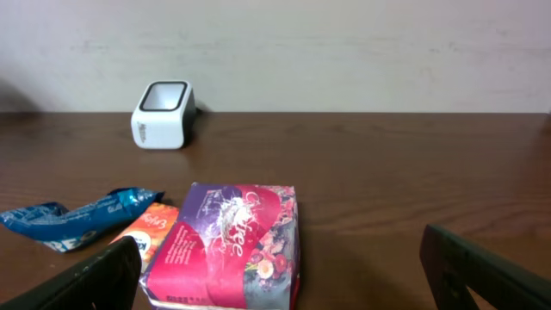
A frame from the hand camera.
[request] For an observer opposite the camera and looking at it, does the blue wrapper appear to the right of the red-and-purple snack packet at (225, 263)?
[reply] Yes.
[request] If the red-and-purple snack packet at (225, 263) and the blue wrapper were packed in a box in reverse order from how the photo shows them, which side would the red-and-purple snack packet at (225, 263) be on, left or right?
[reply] Left.
